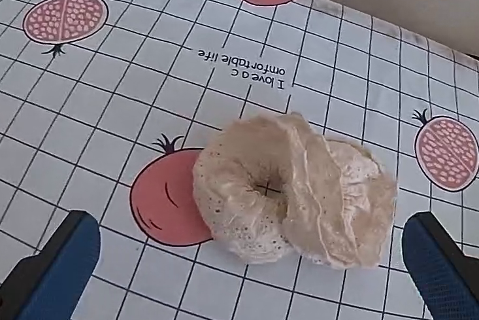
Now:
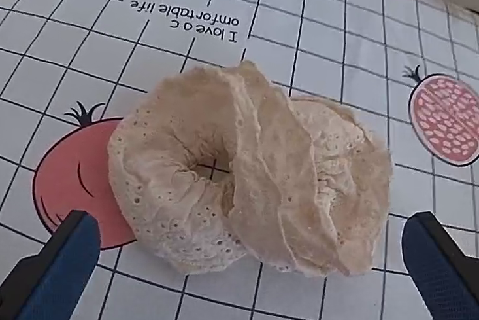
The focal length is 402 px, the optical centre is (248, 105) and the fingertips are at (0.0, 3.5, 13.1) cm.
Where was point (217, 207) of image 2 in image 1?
[274, 217]
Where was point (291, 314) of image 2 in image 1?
[320, 295]
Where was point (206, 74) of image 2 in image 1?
[266, 120]
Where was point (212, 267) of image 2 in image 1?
[267, 259]
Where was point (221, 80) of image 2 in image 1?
[279, 127]
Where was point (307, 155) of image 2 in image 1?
[337, 182]
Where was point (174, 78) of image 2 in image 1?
[241, 121]
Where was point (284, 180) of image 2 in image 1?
[321, 199]
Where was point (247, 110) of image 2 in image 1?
[299, 151]
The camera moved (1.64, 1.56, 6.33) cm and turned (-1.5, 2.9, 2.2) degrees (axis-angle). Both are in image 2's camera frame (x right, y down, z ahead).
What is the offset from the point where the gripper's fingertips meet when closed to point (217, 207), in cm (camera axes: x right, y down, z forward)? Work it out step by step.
In image 1: (274, 217)
Lens distortion: small
Without the rotation = (274, 217) rotated by (1.5, -2.9, -2.2) degrees = (258, 205)
Shift in x = 258 - 217 = 41 px
Pixels from centre = 258 - 248 = 10 px
Depth = (focal length * move right - pixels from centre * move ahead) / shift = (402 * 1.64 - 10 * 6.33) / 41 = (659.28 - 63.3) / 41 = 595.98 / 41 = 14.5 cm
Right of the camera = (x - centre x) * depth / focal length = (217 - 248) * 14.5 / 402 = -1.1 cm
Down from the camera = (y - centre y) * depth / focal length = (207 - 105) * 14.5 / 402 = 3.7 cm
Offset = (right, down, depth) - fingertips = (-1.1, 3.7, 14.5) - (0.0, 3.5, 13.1) = (-1.1, 0.2, 1.4) cm
Between the fingers? maybe
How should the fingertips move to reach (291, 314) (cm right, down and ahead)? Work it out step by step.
In image 1: (320, 295)
Lens distortion: too large to triangulate
Estimated depth ~ 14.6 cm
Right of the camera ~ 1.7 cm
Down from the camera ~ 8.4 cm
Offset = (right, down, depth) - fingertips = (1.7, 8.4, 14.6) - (0.0, 3.5, 13.1) = (1.7, 4.9, 1.5) cm
Between the fingers? no
